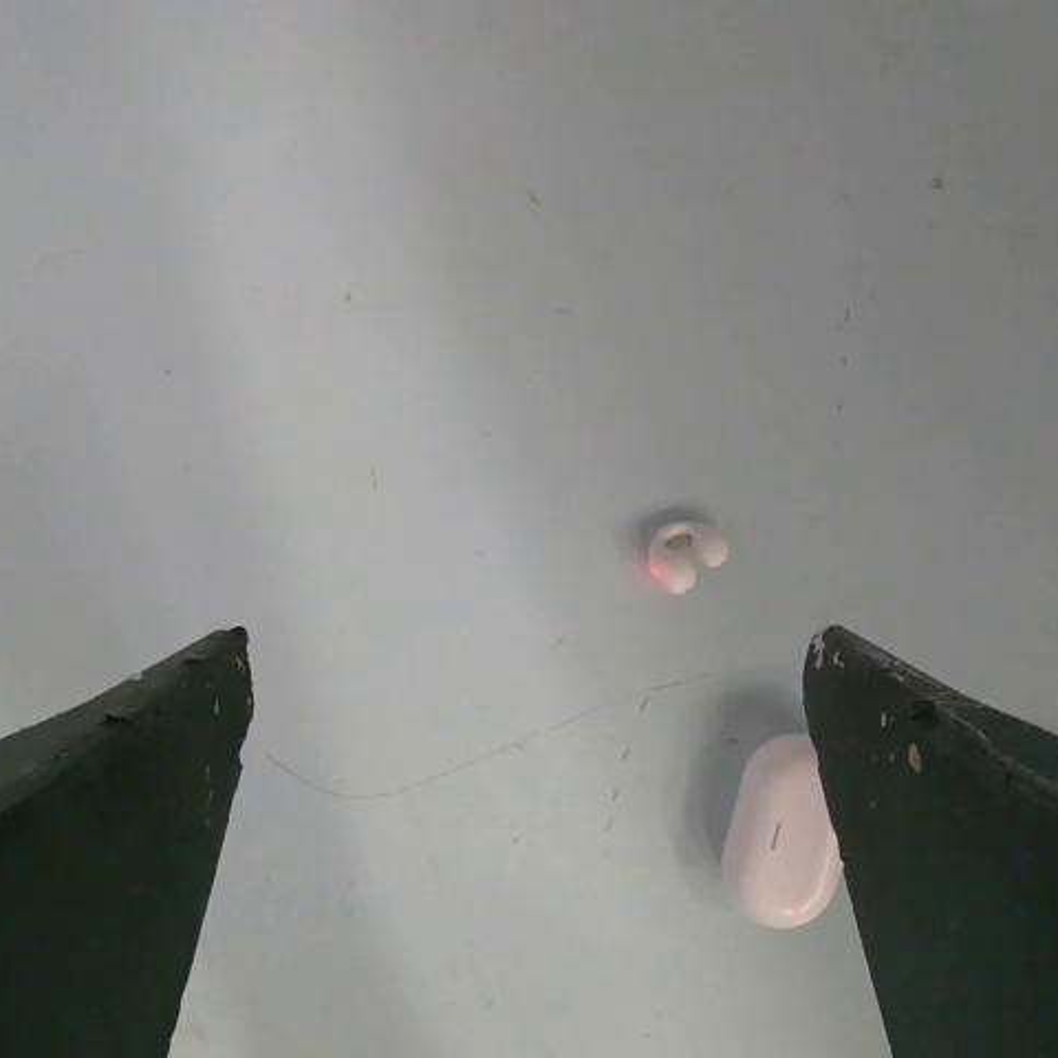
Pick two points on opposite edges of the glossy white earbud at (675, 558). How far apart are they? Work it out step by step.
Physical size ≈ 2.9 cm
Edge pixels: (652, 577), (715, 529)
Size in the image = √((715 − 652)² + (577 − 529)²) = 79 px
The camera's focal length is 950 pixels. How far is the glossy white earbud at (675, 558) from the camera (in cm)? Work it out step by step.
Depth = focal length × physical size / size in the image = 950 × 2.9 / 79 = 34.9 cm
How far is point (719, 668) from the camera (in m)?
0.34
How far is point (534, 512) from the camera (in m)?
0.34
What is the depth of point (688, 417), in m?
0.34
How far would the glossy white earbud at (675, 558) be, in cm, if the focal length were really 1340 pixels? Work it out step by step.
Depth = focal length × physical size / size in the image = 1340 × 2.9 / 79 = 49.2 cm
